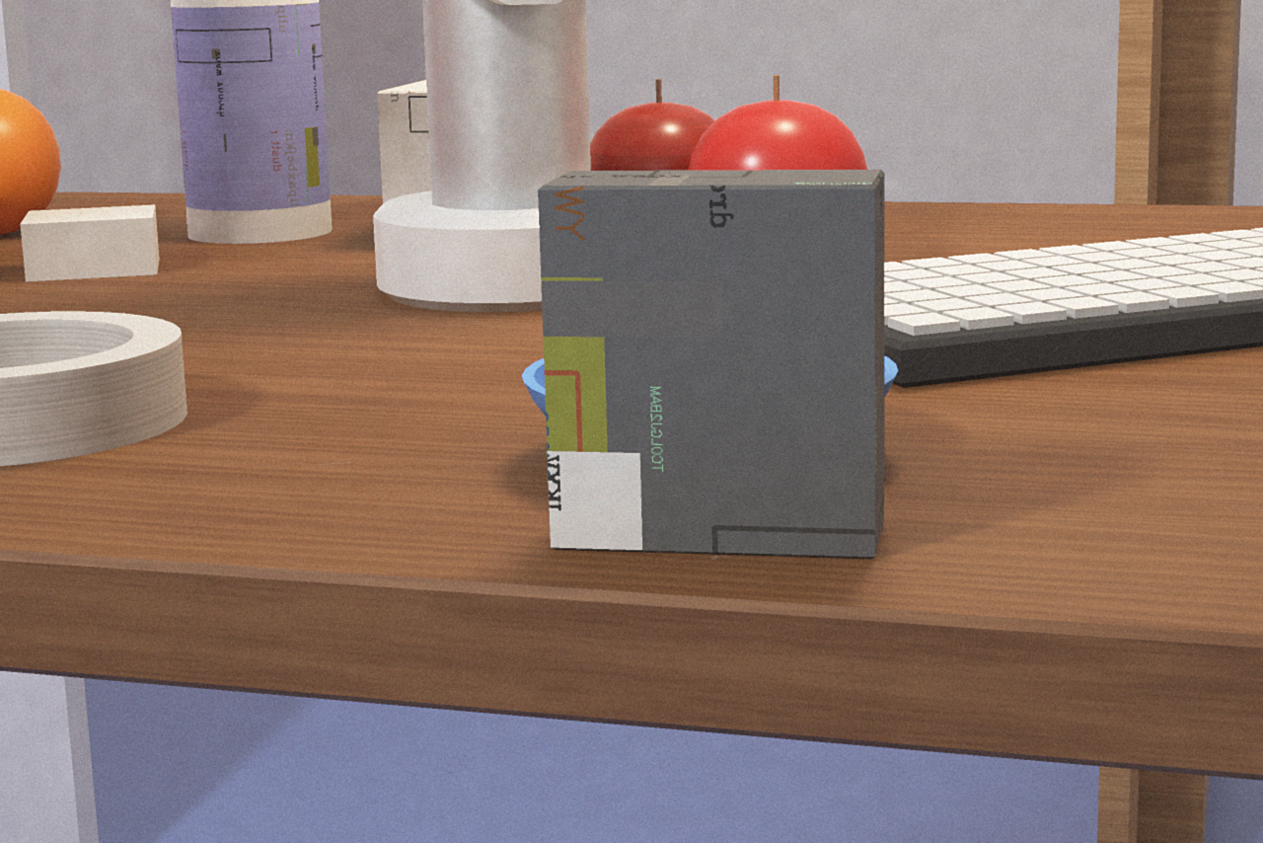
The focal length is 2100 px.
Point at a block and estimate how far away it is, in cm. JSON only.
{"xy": [90, 243], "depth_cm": 87.2}
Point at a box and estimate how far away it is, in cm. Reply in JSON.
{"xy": [714, 360], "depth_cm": 45.7}
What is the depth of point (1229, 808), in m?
2.530
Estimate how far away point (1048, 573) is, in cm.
44.8
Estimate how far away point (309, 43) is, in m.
0.961
